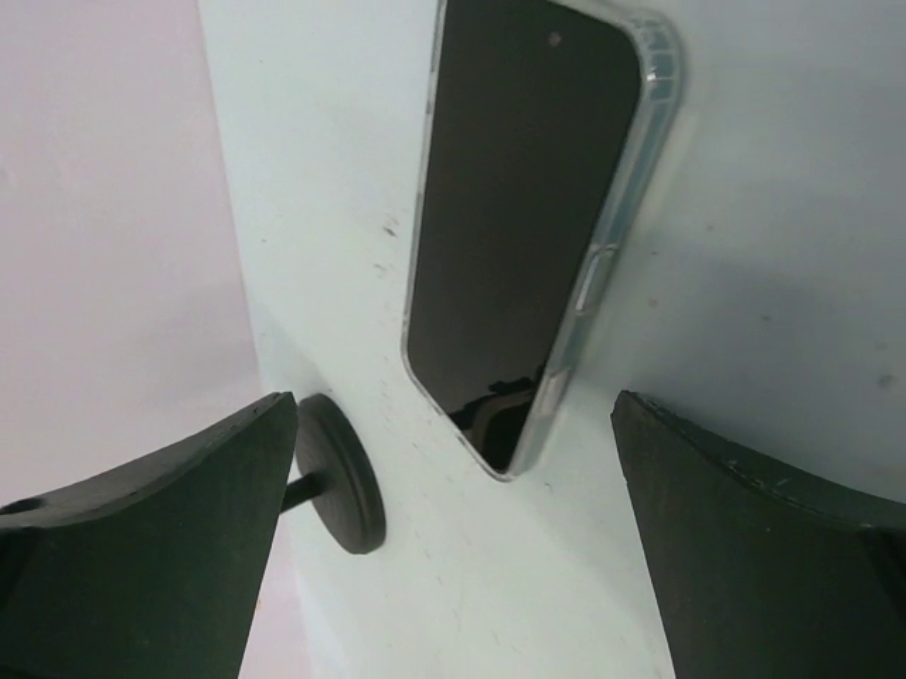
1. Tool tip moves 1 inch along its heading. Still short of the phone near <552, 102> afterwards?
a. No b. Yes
b.
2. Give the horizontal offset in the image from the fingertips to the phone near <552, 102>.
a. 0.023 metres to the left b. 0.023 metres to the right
b.
